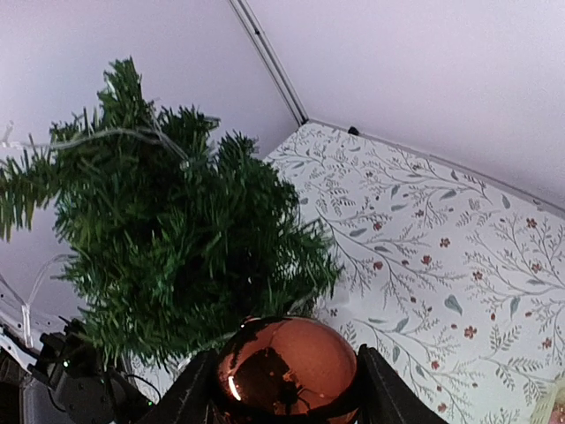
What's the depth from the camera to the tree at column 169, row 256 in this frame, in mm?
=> 154 mm
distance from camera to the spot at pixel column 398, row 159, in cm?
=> 55.8 cm
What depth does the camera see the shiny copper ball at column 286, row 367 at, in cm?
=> 6.9 cm
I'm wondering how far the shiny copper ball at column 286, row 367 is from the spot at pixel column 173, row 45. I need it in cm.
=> 70.8 cm
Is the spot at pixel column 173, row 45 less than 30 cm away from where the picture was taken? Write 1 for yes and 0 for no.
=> 0
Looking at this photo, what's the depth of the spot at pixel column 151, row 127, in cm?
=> 18.5 cm
